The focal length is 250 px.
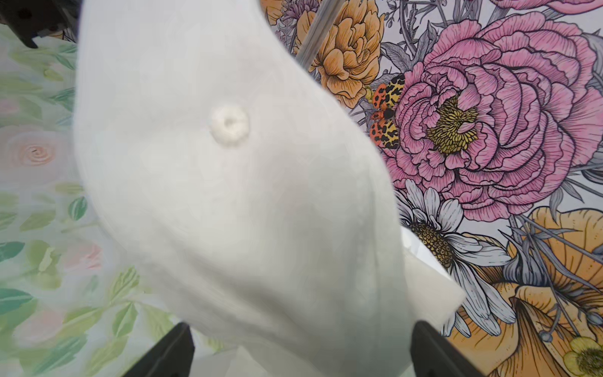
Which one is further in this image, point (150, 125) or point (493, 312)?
point (493, 312)

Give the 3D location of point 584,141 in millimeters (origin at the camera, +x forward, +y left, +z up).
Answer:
(348, -391, 61)

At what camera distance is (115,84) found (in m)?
0.063

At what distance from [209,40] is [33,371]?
1.244ft

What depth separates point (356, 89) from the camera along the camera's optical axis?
65.9cm

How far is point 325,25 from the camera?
72.3 centimetres

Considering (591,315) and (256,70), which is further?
(591,315)

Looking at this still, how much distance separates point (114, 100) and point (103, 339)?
0.350 meters

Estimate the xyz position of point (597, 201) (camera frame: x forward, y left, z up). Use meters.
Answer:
(0.342, -0.402, -0.016)

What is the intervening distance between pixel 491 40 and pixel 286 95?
1.754 ft

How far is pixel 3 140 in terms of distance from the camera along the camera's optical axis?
1.168ft

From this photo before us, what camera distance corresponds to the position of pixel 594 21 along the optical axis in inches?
13.35

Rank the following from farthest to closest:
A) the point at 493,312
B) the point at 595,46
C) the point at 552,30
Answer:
the point at 493,312
the point at 552,30
the point at 595,46

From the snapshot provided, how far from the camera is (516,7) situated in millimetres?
400

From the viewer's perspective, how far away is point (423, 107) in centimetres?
52.5

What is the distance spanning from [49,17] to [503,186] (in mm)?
571

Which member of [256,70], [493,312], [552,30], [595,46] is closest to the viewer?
[256,70]

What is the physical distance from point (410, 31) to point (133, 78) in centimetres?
61.9

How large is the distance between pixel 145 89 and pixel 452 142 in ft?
1.759

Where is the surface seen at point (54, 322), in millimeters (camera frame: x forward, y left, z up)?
(284, 277, -140)

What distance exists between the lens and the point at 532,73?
1.277ft

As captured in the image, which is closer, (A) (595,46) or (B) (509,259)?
(A) (595,46)

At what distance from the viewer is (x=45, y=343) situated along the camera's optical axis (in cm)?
27.2
